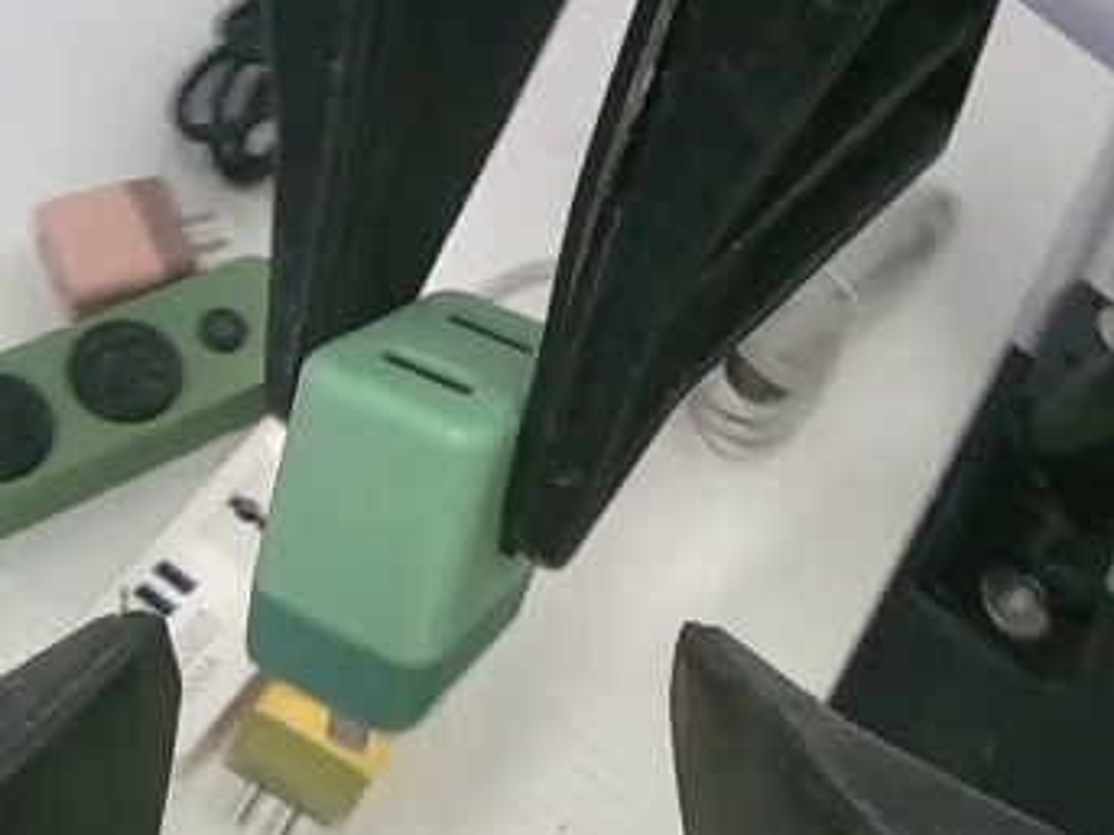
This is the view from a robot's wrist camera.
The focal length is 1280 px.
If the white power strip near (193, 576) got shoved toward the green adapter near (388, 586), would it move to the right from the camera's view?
yes

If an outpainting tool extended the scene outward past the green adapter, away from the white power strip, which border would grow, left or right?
right

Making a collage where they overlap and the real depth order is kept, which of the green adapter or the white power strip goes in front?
the green adapter

